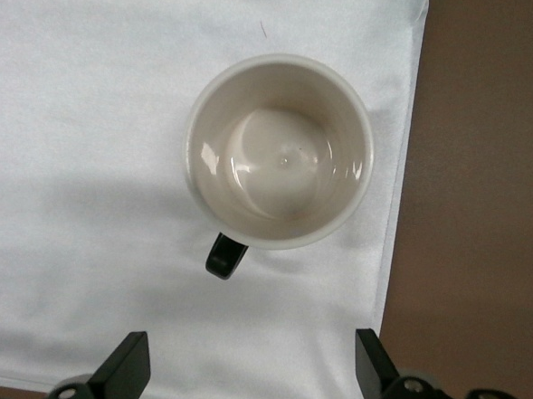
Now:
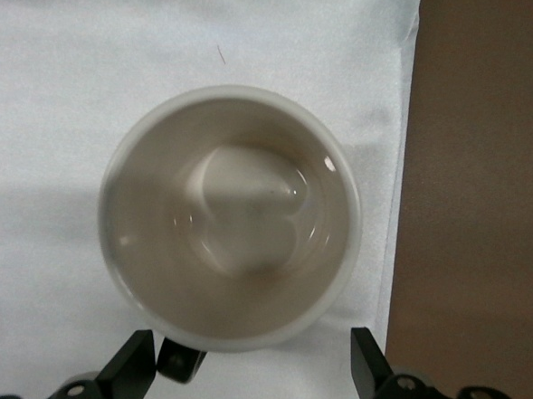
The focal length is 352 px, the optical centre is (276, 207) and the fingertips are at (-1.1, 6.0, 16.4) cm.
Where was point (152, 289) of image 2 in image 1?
[217, 206]
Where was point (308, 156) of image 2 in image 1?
[331, 119]
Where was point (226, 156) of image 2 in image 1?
[262, 118]
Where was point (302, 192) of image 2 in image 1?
[324, 149]
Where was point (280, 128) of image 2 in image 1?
[312, 90]
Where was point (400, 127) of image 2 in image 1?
[409, 92]
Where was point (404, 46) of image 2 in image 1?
[415, 25]
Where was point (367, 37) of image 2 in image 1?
[386, 17]
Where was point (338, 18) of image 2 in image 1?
[362, 1]
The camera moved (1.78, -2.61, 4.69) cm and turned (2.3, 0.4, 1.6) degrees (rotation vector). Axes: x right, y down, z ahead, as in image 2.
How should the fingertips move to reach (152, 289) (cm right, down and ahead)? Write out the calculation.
In image 1: (217, 206)
Lens distortion: small
Corrected for the turn = (217, 206) rotated by (-2.3, -0.4, -1.6) degrees = (215, 222)
Disparity in y = 222 - 289 = -67 px
Pixels from centre = 222 - 207 = 15 px
Depth = (focal length · move down - pixels from centre · move ahead) / disparity = (352 · (-2.61) - 15 · 4.69) / (-67) = (-918.72 - 70.35) / (-67) = -989.07 / (-67) = 14.8 cm
Right of the camera = (x - centre x) · depth / focal length = (152 - 276) · 14.8 / 352 = -5.2 cm
Down from the camera = (y - centre y) · depth / focal length = (289 - 207) · 14.8 / 352 = 3.4 cm
Offset = (right, down, depth) - fingertips = (-5.2, 3.4, 14.8) - (-1.1, 6.0, 16.4) = (-4.1, -2.6, -1.6) cm
Would the fingertips close on that exact spot? no
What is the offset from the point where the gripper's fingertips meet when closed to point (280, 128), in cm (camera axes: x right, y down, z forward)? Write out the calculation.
In image 1: (312, 90)
Lens distortion: small
Corrected for the turn = (312, 90) rotated by (-2.3, -0.4, -1.6) degrees = (306, 105)
Disparity in x = 306 - 280 = 26 px
Pixels from centre = 306 - 276 = 30 px
Depth = (focal length · move right - pixels from centre · move ahead) / disparity = (352 · 1.78 - 30 · 4.69) / 26 = (626.56 - 140.7) / 26 = 485.86 / 26 = 18.7 cm
Right of the camera = (x - centre x) · depth / focal length = (280 - 276) · 18.7 / 352 = 0.2 cm
Down from the camera = (y - centre y) · depth / focal length = (128 - 207) · 18.7 / 352 = -4.2 cm
Offset = (right, down, depth) - fingertips = (0.2, -4.2, 18.7) - (-1.1, 6.0, 16.4) = (1.3, -10.2, 2.3) cm
Would the fingertips close on that exact spot? no
